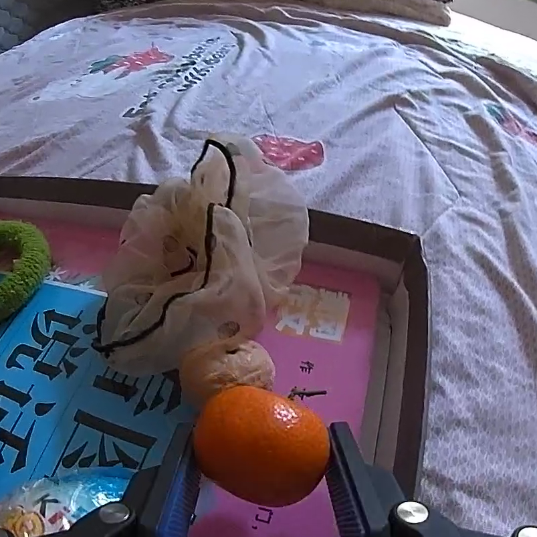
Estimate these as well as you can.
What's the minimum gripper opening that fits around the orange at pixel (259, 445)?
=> 3.6 cm.
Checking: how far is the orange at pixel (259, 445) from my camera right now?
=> 9.9 cm.
